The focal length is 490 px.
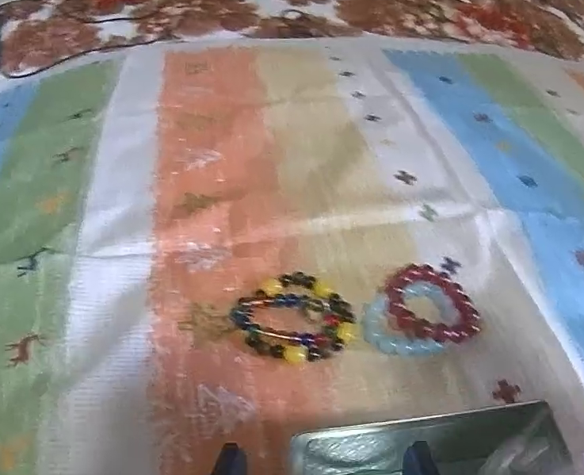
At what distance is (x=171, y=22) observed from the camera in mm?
738

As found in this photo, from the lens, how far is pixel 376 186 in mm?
436

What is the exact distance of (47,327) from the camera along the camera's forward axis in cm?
31.9

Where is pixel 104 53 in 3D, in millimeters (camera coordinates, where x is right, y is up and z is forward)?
(-283, 290, 669)

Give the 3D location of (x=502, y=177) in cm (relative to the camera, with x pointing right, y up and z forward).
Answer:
(21.2, 6.9, 46.5)

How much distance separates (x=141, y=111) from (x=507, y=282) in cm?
42.4

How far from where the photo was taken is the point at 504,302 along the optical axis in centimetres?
34.4

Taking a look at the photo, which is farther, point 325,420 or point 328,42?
point 328,42

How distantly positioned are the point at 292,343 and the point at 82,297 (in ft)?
0.53

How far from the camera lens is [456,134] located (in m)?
0.52

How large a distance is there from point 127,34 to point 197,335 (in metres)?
0.60

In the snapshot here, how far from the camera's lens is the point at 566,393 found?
10.95 inches

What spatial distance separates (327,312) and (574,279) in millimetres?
221

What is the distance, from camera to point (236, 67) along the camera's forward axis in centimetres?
61.7

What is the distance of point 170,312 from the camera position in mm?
333

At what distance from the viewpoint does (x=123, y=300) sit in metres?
0.34

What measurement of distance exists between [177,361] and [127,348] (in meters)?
0.04

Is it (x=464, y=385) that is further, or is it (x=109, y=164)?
(x=109, y=164)

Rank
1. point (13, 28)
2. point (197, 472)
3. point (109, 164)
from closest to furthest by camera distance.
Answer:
point (197, 472)
point (109, 164)
point (13, 28)

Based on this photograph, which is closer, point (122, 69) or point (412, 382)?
point (412, 382)

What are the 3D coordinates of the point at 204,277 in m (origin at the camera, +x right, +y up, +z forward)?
(-0.066, -0.028, 0.360)

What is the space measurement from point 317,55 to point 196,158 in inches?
11.43

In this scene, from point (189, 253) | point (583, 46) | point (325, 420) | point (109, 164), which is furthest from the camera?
point (583, 46)
